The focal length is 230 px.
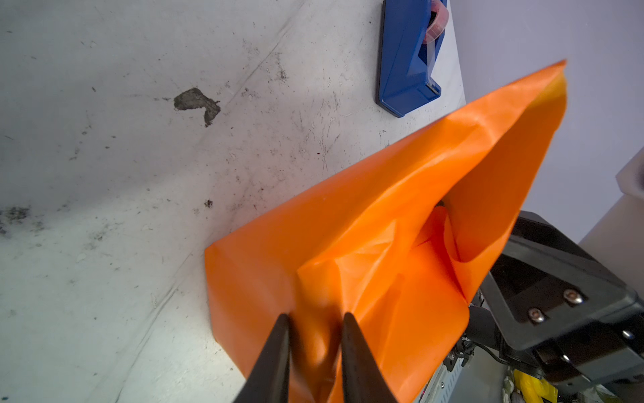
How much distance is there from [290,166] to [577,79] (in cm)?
60.9

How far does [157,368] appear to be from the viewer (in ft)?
0.521

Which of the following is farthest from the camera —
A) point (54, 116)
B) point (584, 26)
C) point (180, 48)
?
point (584, 26)

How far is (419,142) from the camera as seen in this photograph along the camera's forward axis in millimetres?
80

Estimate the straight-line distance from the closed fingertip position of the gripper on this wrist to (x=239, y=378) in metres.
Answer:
0.152

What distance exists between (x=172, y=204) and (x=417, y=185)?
0.165m

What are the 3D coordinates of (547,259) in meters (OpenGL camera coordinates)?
(0.132, -0.032, -0.129)

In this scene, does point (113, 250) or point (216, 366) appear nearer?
point (113, 250)

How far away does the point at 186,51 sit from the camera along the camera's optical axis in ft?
0.569

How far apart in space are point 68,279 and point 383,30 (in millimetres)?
417

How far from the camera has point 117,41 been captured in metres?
0.149

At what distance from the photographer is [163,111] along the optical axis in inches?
6.46

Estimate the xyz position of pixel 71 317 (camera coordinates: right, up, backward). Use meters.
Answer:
(-0.145, -0.066, -0.134)

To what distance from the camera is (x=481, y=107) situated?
3.00 inches

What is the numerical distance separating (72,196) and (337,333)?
0.552ft

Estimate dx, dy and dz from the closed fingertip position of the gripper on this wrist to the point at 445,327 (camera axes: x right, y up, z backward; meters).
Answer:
(0.078, -0.020, -0.041)

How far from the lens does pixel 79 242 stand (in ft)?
0.448

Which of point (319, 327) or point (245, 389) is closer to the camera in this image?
point (245, 389)

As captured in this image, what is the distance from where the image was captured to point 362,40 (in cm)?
30.2

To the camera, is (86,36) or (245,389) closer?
(245,389)

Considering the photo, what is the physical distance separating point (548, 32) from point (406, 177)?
63.7 centimetres

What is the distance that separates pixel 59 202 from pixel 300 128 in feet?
0.603

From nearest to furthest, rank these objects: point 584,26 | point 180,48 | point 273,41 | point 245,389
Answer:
point 245,389
point 180,48
point 273,41
point 584,26

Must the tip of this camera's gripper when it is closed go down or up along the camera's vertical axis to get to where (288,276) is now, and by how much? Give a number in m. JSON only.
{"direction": "up", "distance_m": 0.023}

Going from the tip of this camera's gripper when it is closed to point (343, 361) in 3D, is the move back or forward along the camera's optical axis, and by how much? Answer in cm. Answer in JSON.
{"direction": "back", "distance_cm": 1.8}

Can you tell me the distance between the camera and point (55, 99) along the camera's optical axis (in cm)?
13.1

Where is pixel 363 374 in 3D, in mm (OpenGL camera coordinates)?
(13, -46, -64)
